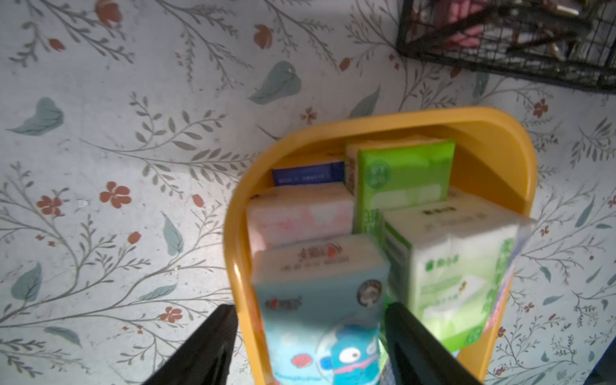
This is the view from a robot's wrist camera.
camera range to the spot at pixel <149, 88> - 12 cm
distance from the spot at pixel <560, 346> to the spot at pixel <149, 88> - 56 cm
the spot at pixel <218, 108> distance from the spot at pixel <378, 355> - 15 cm
